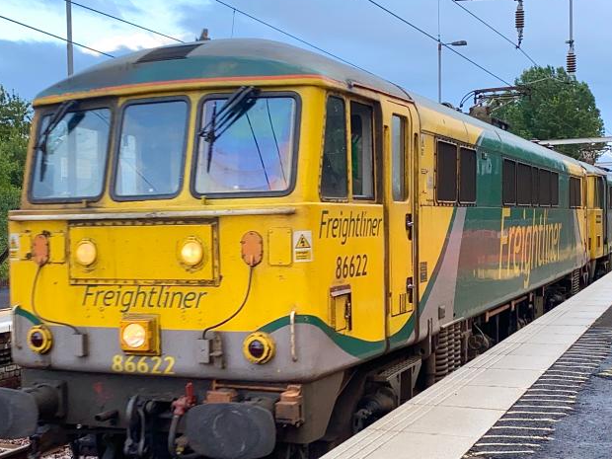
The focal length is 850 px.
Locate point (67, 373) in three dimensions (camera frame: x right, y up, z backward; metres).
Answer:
(-1.74, -1.05, -6.18)

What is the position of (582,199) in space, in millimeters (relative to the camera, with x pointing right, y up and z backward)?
(6164, 658, -19131)

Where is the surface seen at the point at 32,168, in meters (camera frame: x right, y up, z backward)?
(-2.10, 0.47, -6.54)

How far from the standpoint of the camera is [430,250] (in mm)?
7892

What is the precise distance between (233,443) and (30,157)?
9.22 ft

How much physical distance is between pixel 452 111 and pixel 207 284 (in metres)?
4.81

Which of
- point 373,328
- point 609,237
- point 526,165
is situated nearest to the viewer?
point 373,328

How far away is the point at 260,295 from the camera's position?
5504mm

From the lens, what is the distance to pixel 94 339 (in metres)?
5.96

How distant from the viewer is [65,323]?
6074mm

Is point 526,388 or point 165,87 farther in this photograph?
point 526,388

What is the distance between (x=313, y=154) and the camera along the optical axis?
5.68 meters

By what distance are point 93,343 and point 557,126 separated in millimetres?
63525

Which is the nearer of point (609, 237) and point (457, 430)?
point (457, 430)

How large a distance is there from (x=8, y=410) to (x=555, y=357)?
6.47m

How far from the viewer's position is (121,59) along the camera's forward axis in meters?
6.50

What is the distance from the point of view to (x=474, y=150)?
377 inches

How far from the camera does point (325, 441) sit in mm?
6444

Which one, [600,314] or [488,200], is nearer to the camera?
[488,200]

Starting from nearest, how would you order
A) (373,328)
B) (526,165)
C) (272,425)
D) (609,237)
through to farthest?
(272,425)
(373,328)
(526,165)
(609,237)

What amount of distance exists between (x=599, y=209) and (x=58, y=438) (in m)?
18.4

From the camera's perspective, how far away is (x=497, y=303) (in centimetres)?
1079

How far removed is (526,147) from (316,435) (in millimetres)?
8224
